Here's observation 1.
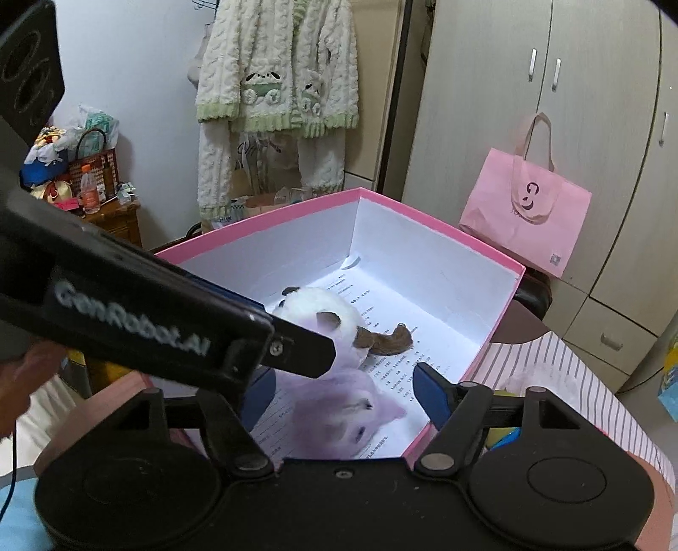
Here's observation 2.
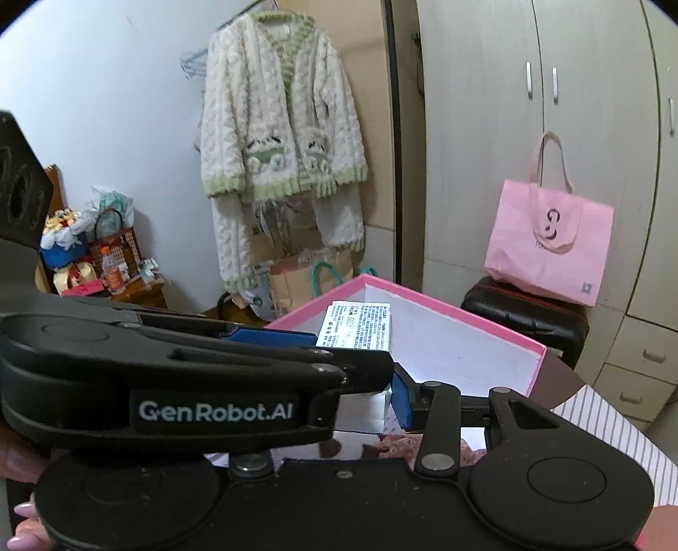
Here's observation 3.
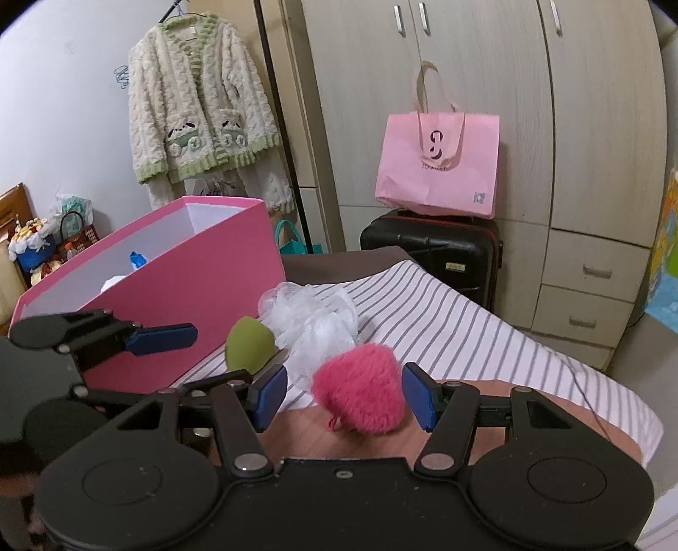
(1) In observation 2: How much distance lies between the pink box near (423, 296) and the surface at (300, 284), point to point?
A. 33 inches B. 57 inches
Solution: A.
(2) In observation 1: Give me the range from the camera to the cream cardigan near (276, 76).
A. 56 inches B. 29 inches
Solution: B.
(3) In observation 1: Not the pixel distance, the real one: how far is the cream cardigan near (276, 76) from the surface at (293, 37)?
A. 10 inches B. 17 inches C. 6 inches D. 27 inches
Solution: C.
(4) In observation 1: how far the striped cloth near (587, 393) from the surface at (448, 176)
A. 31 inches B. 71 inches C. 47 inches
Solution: A.
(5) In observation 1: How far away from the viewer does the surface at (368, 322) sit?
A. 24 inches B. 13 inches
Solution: B.
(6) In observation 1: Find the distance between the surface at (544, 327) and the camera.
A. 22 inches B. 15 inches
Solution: B.
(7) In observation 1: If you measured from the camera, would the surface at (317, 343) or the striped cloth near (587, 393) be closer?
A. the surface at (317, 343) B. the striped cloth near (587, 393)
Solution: A.
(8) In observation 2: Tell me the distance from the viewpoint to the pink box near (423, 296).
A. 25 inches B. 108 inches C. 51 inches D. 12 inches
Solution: D.
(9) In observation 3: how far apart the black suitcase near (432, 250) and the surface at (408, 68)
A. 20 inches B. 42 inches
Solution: A.
